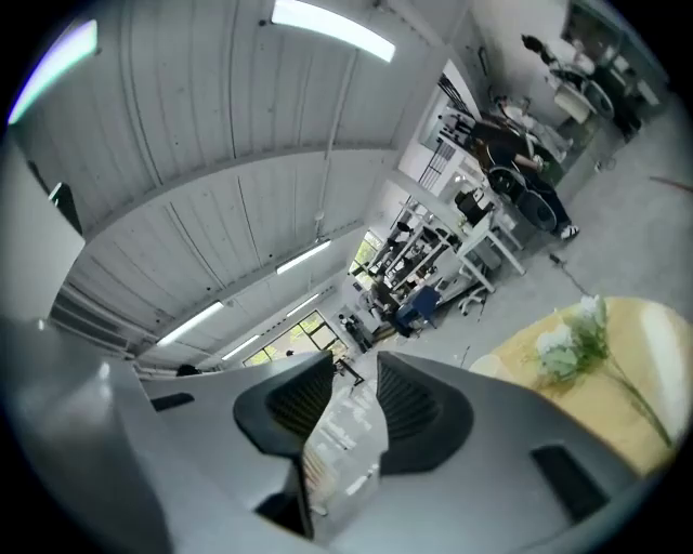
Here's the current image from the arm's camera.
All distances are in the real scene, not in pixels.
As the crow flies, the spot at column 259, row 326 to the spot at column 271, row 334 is 0.42 meters.
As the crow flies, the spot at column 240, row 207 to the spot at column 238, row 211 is 0.06 meters.
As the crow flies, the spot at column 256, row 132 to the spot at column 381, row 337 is 5.57 meters.
